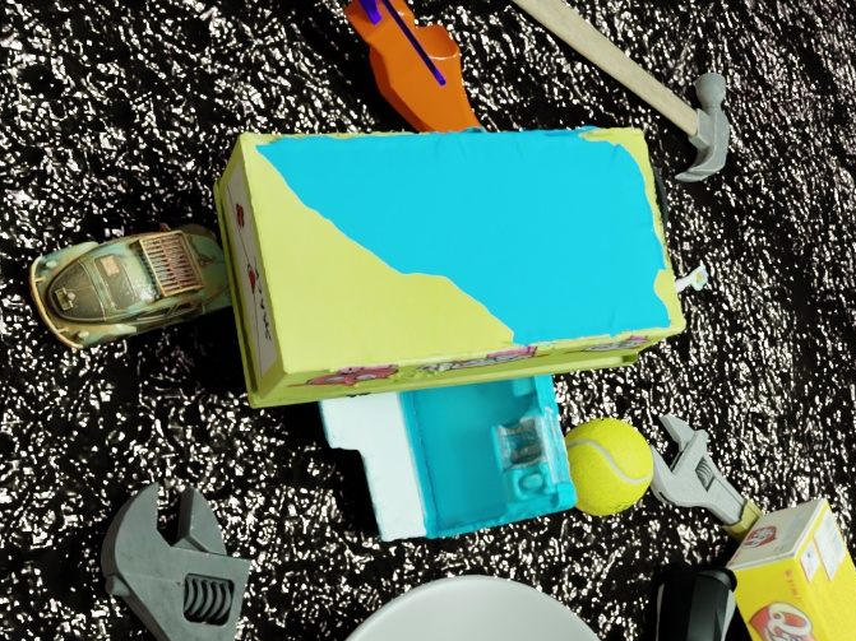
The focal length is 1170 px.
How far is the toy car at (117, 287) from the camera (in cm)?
56.3
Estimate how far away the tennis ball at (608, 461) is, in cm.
78.6
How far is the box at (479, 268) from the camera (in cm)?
60.5
